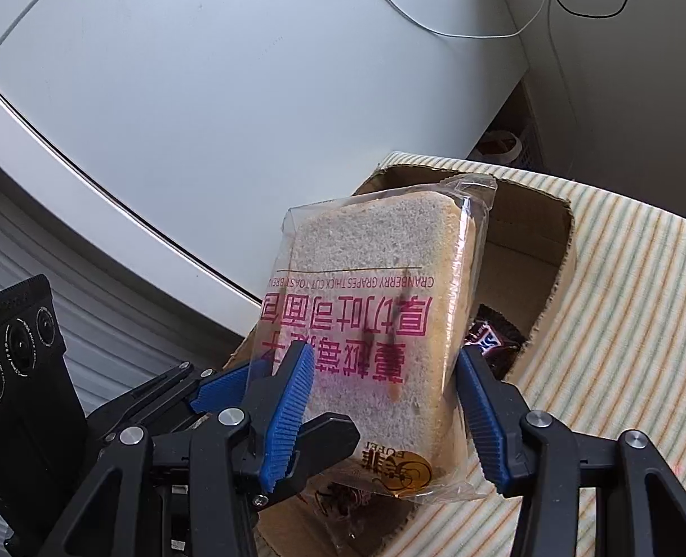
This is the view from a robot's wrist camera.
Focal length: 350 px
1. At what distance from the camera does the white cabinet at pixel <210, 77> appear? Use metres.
Approximately 0.251 meters
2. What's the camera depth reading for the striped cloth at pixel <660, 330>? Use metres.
Approximately 0.141 meters
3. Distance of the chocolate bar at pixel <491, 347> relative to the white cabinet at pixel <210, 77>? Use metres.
Approximately 0.303 meters
